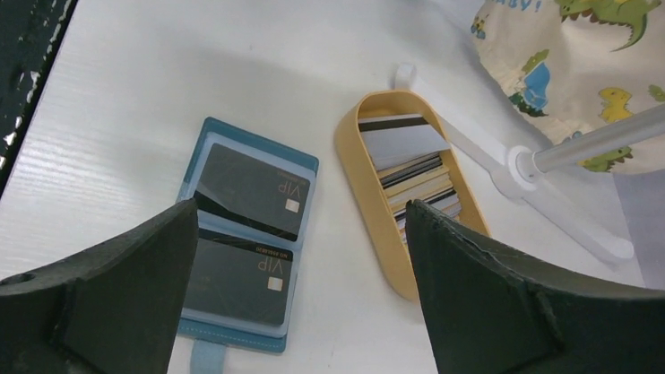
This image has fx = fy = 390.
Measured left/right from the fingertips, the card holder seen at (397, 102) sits 92 millimetres right.
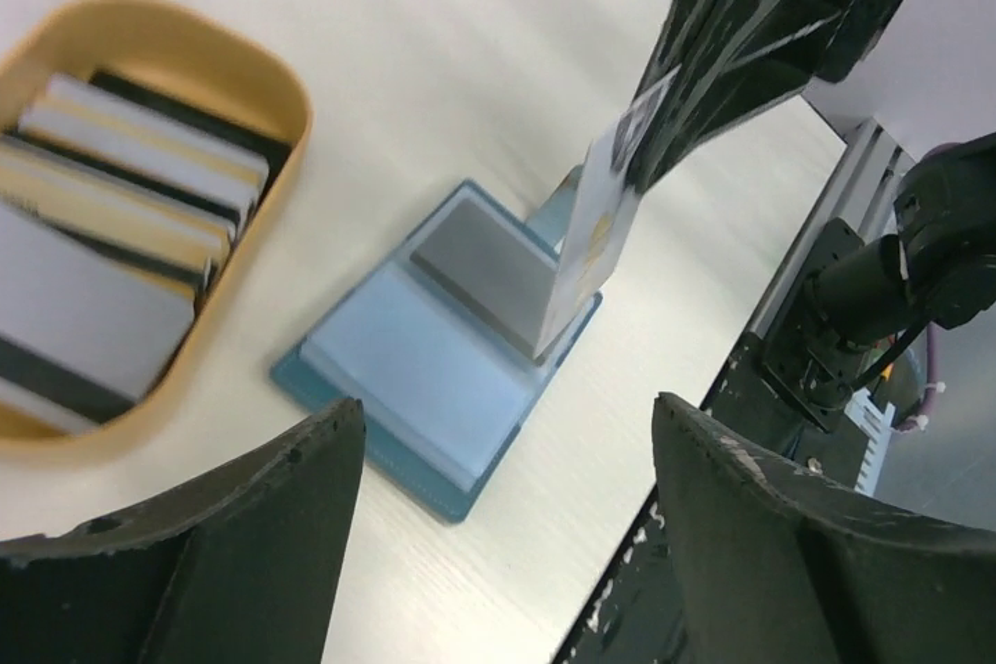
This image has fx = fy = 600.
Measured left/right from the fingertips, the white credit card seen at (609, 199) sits 29 millimetres right.
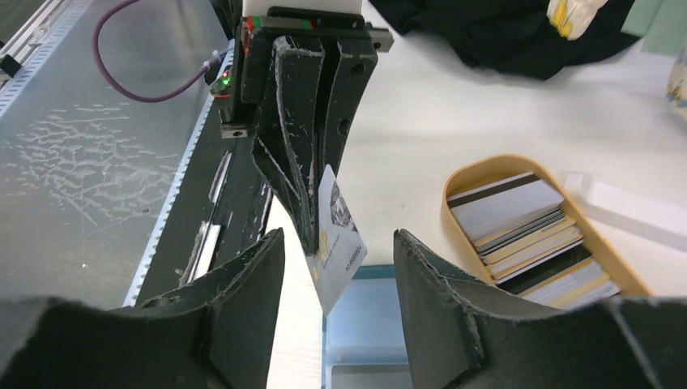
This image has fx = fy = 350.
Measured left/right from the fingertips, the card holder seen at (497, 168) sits 150 millimetres right.
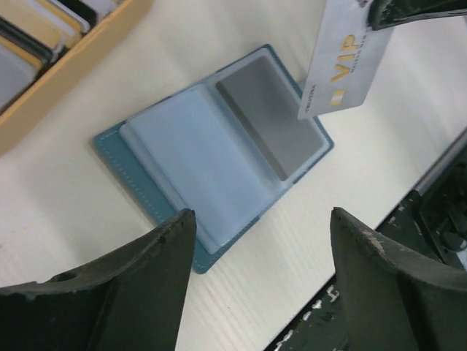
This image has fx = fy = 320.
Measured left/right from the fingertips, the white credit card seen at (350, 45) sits 48 millimetres right.
